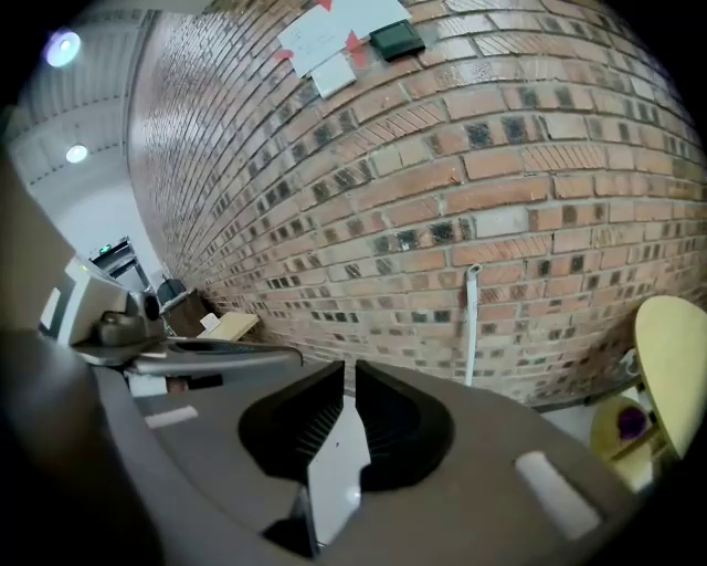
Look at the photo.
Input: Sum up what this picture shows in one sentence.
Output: A fisheye camera looks past a black gripper and a grey surface toward a brick wall inside a room with ceiling lights.
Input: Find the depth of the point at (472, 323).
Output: That's 36.2 centimetres.
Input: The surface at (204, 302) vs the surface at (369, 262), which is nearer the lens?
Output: Should be the surface at (369, 262).
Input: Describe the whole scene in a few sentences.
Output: A wide fisheye view shows a brick wall with papers fixed to it near the top and a pale vertical pipe or rod lower down. Black gripper fingers extend over a grey surface in the foreground, with a white and grey machine-like object to the left. A round yellow panel stands at the right, and bright round lights shine from the ceiling at the upper left.
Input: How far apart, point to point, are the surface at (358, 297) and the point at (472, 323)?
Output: Around 33.5 centimetres, point to point.
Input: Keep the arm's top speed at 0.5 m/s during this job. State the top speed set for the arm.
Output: 0.5 m/s
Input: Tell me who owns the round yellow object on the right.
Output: Can't tell from the photo.
